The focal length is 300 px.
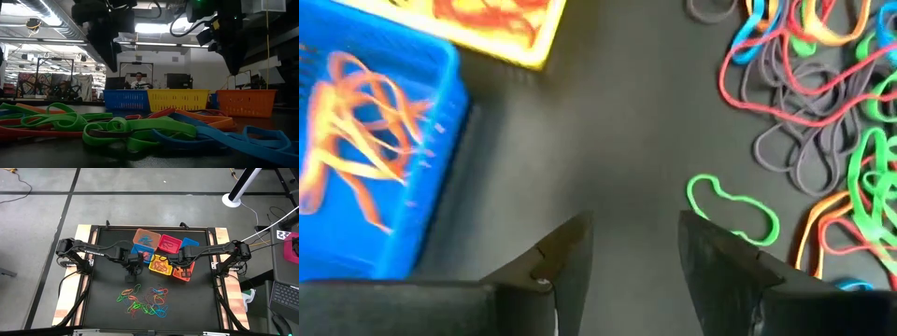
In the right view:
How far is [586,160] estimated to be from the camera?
0.668 ft

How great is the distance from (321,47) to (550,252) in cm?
20.9

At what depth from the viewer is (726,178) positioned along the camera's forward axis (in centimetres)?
21.2

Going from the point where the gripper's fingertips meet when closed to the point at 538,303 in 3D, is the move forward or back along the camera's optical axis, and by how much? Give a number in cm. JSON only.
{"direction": "back", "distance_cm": 4.5}

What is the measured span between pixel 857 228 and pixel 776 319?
0.712 feet

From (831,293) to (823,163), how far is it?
216 millimetres

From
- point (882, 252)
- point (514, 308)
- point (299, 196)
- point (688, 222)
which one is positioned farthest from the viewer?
point (882, 252)

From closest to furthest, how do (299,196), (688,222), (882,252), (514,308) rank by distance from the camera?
(514,308)
(688,222)
(299,196)
(882,252)

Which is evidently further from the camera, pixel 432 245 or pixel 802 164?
pixel 802 164

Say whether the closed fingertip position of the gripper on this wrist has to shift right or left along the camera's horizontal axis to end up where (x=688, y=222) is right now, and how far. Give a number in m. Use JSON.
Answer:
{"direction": "right", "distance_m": 0.017}

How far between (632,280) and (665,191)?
0.065 meters

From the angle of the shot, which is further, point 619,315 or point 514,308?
point 619,315

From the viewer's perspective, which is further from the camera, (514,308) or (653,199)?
(653,199)

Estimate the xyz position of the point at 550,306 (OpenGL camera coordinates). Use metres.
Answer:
(-0.012, -0.033, -0.073)

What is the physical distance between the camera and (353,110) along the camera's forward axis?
18.0 cm

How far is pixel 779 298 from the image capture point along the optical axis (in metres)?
0.055

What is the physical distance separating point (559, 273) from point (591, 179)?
0.126 meters

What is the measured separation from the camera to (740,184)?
0.213 metres

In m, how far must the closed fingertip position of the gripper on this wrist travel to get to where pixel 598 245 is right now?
0.100

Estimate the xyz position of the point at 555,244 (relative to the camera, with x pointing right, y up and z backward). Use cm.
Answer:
(-1.2, -1.9, -7.7)

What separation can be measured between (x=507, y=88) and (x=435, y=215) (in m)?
0.095

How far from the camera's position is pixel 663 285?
0.683 ft

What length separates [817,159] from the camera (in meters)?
0.218

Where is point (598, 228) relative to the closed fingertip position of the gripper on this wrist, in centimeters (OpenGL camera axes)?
(-1.2, -1.9, -9.5)

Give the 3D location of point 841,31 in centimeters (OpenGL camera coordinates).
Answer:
(17.5, 10.2, -21.8)

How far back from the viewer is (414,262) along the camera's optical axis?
0.623 ft

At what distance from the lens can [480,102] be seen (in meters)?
0.198
